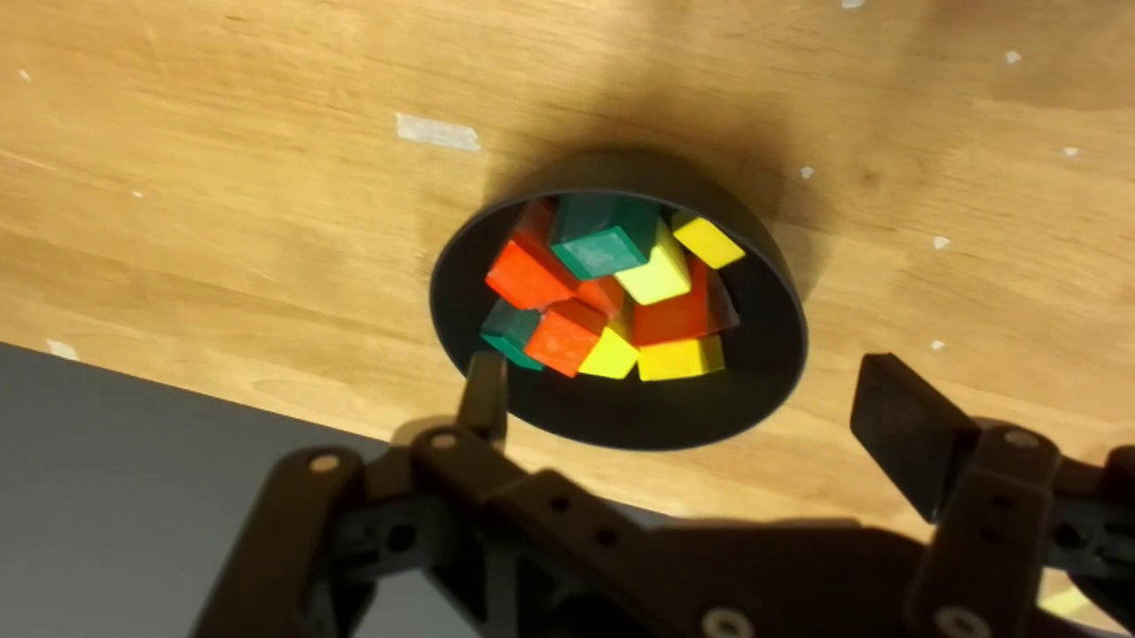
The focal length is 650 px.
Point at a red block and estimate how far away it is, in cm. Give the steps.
Pixel: (565, 338)
Edge pixels: (549, 367), (583, 304)
Apparent size = √((583 - 549)² + (367 - 304)²) = 72 px
Real size ≈ 3.6 cm
Depth = focal length · real size / apparent size = 650 · 3.6 / 72 = 32.5 cm
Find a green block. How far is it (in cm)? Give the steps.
Pixel: (600, 240)
Edge pixels: (551, 232), (653, 243)
Apparent size = √((653 - 551)² + (243 - 232)²) = 103 px
Real size ≈ 4.5 cm
Depth = focal length · real size / apparent size = 650 · 4.5 / 103 = 28.4 cm
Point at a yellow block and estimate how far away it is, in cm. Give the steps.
Pixel: (699, 236)
Edge pixels: (674, 214), (731, 262)
Apparent size = √((731 - 674)² + (262 - 214)²) = 75 px
Real size ≈ 3.4 cm
Depth = focal length · real size / apparent size = 650 · 3.4 / 75 = 29.5 cm
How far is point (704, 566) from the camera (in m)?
0.079
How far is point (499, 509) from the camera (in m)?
0.090
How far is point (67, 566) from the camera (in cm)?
51.5
